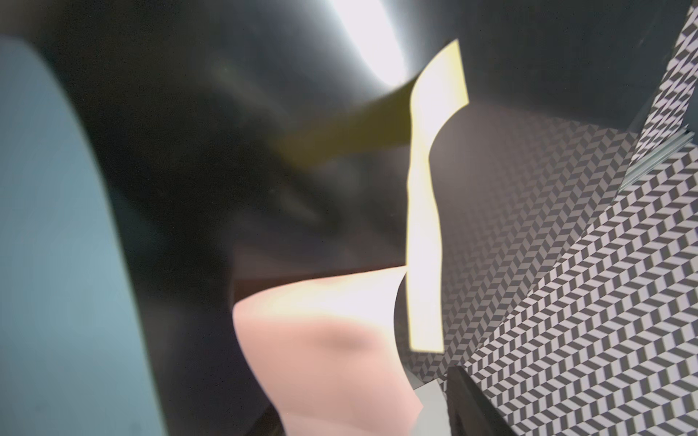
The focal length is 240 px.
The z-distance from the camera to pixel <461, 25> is 8.7 centimeters.
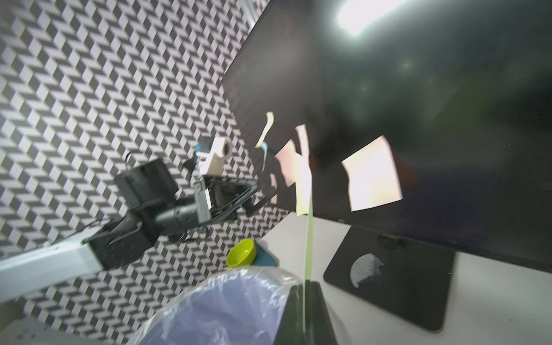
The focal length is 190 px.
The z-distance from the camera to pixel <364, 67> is 21.2 centimeters.
